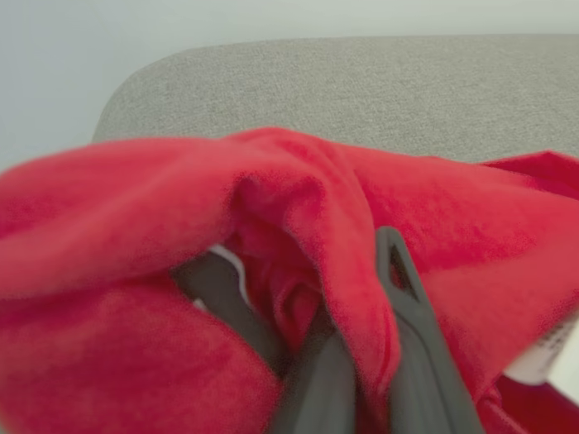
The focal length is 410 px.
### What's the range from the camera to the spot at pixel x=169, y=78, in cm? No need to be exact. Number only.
24

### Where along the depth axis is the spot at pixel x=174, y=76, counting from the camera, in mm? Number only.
239

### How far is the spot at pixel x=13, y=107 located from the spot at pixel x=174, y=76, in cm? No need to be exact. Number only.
34

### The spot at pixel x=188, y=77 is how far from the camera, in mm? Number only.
233

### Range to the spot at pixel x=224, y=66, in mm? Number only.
232

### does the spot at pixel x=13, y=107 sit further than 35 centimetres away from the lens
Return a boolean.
True

